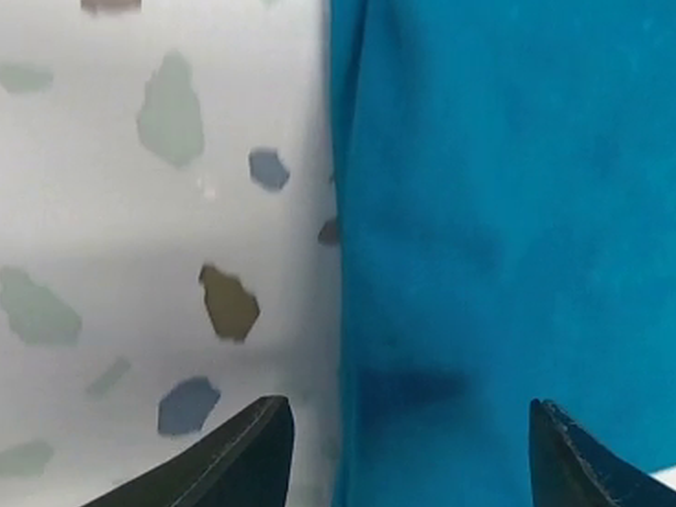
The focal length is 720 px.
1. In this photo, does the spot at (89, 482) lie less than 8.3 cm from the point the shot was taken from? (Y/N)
N.
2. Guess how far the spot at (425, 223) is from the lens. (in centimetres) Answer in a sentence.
The spot at (425, 223) sits about 15.7 cm away.
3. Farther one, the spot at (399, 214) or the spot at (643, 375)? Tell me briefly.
The spot at (643, 375), I'd say.
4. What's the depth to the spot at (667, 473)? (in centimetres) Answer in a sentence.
It's about 23.2 cm away.
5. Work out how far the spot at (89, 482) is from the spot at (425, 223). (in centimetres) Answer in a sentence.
My estimate is 9.3 cm.
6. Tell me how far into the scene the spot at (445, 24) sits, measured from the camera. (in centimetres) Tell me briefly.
Looks like 14.1 cm.
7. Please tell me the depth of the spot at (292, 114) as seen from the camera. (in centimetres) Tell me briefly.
About 15.3 cm.
